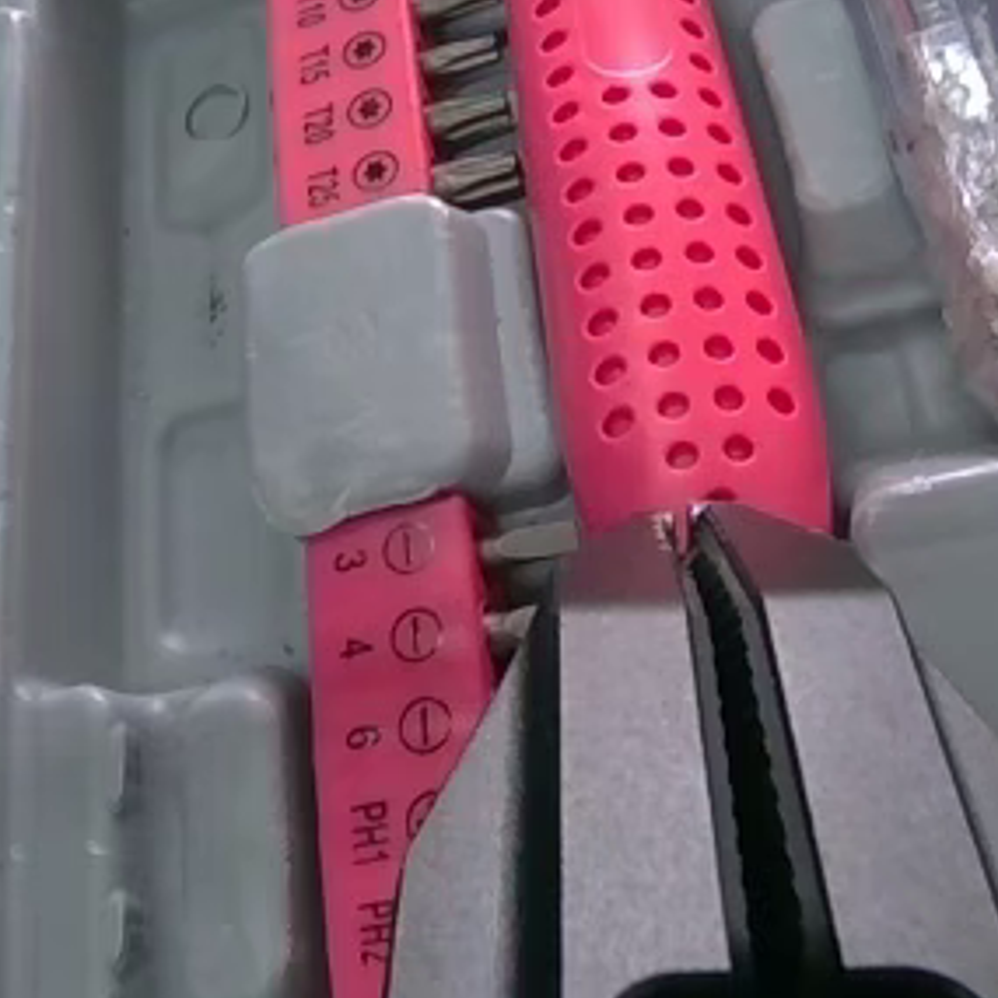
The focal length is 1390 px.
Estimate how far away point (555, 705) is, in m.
0.07
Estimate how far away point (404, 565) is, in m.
0.12
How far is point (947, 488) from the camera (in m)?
0.11
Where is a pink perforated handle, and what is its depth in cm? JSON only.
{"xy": [674, 334], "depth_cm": 11.8}
